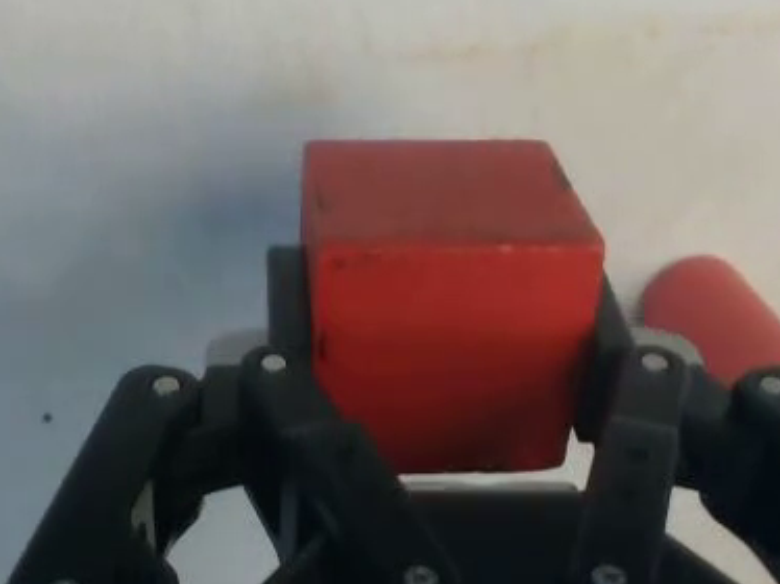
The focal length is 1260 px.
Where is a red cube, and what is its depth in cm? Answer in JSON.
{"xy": [449, 301], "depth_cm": 19.0}
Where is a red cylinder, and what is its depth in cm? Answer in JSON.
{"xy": [728, 320], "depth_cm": 32.4}
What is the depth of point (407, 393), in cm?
20.0
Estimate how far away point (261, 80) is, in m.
0.310
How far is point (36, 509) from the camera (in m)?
0.379
